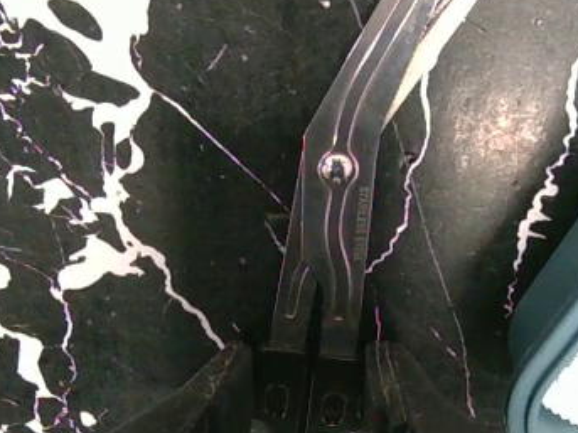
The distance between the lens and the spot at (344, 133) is 12.6 centimetres.
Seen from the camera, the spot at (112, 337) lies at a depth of 15.2 centimetres.
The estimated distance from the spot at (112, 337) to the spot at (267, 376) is 3.6 centimetres.
